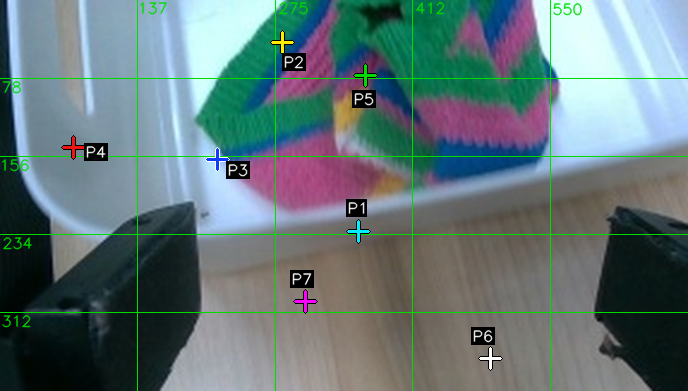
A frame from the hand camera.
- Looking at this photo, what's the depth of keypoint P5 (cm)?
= 21.8
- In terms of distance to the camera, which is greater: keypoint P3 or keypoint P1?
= keypoint P3
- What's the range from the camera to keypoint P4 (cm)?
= 18.0
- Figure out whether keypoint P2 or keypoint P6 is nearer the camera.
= keypoint P6
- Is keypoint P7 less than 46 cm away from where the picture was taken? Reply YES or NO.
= YES.
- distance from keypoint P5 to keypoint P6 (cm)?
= 12.9
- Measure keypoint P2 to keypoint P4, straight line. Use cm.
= 11.7
